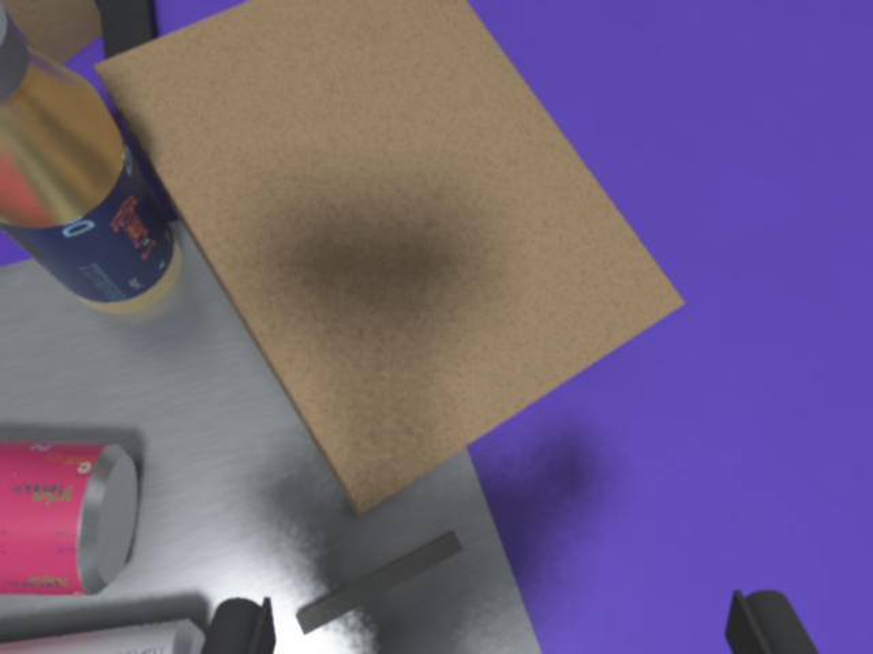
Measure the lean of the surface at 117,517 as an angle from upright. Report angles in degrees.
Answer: 0
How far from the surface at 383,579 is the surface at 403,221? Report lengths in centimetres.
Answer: 14.3
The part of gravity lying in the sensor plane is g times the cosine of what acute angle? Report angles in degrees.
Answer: 72
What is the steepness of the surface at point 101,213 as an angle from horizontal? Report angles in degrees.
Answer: 90
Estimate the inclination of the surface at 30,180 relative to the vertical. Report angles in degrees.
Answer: 21
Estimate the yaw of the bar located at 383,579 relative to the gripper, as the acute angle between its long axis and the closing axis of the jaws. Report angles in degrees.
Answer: 26
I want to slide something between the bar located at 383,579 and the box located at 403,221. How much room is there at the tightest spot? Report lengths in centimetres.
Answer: 2.3
